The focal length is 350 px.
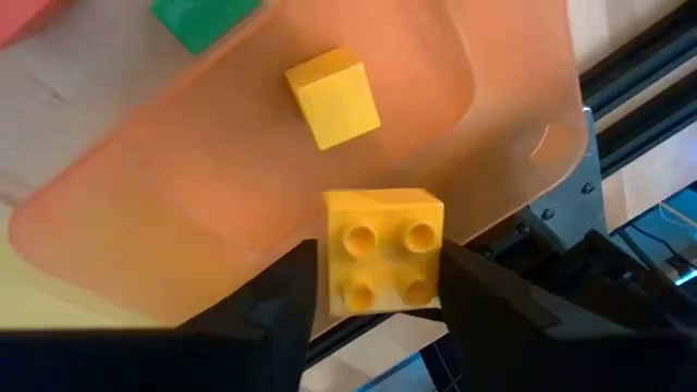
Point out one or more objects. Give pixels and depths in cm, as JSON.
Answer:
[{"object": "orange bin", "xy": [163, 207], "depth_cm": 18.9}, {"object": "small yellow cube", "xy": [331, 98], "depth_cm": 14.3}, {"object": "yellow four-stud brick", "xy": [383, 253], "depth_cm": 9.4}]

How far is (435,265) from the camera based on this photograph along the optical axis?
3.76 inches

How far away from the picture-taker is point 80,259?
0.193 meters

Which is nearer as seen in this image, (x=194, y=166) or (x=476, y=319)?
(x=476, y=319)

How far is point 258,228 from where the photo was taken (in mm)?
214

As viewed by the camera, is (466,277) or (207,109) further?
(207,109)

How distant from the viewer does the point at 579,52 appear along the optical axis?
0.660ft

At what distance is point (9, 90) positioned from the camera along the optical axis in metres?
0.142

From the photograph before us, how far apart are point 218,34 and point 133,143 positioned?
7.9 cm

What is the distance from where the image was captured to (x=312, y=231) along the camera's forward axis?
226 mm

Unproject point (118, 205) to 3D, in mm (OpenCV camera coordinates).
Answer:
(-120, 4, 181)

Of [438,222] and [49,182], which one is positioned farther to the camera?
[49,182]

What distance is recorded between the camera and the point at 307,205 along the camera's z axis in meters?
0.213

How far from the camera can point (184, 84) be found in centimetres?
15.7

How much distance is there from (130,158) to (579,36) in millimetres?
246

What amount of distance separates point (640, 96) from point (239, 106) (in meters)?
0.245

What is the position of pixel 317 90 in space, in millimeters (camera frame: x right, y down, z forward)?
(-13, -42, 140)

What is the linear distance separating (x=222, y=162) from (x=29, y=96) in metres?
0.080
